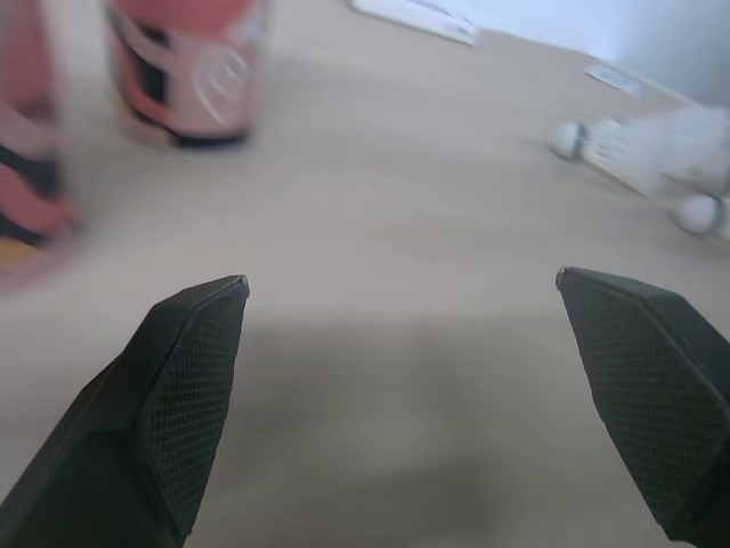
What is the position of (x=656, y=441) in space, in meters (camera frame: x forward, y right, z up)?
(0.069, 0.045, -0.026)

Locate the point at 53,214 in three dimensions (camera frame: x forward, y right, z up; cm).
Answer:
(14.6, -10.3, 1.9)

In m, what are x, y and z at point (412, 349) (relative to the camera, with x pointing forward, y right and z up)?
(0.161, 0.016, -0.028)

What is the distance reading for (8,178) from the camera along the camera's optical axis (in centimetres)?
12.7

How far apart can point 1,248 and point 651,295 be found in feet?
0.58

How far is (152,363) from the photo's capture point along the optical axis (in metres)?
0.06

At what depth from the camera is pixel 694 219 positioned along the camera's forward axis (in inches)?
12.95

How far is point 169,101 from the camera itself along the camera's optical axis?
201 millimetres

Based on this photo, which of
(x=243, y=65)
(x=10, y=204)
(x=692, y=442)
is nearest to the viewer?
(x=692, y=442)

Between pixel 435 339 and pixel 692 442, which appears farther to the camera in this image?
pixel 435 339

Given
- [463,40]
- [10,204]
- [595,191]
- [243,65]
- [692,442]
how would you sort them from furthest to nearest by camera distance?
[463,40]
[595,191]
[243,65]
[10,204]
[692,442]

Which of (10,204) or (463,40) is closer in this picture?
(10,204)

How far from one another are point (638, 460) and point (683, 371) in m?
0.02

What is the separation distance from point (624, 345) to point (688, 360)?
0.01 meters

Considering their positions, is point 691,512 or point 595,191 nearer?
point 691,512

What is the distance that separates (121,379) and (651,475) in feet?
0.27

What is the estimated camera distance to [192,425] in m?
0.07

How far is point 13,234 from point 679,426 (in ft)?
0.58

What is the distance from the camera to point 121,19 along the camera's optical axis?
0.594 feet

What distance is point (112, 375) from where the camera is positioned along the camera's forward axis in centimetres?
6.2

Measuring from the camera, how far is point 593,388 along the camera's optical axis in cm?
8.7

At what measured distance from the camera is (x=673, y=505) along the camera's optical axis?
65 millimetres
